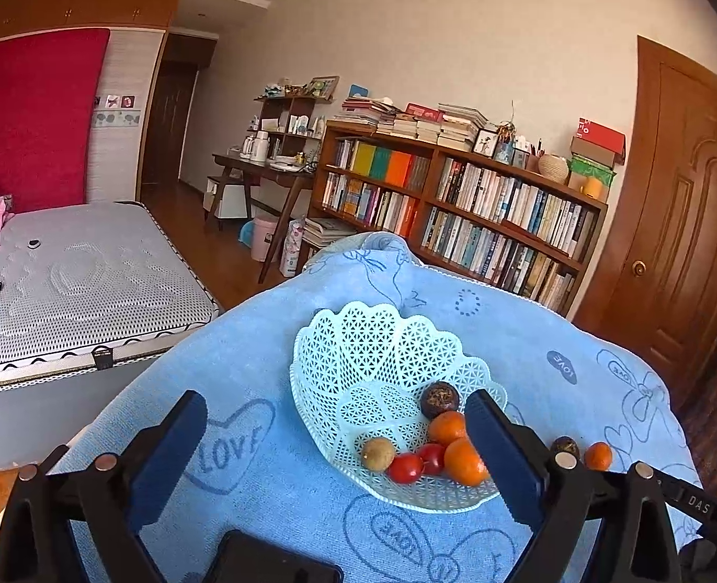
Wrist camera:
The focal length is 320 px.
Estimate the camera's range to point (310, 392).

Approx. 9.7 in

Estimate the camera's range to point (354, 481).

Approx. 6.4 in

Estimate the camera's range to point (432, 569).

Approx. 6.2 in

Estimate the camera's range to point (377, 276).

Approx. 17.1 in

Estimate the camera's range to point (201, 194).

Approx. 156.1 in

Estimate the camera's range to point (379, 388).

Approx. 12.2 in

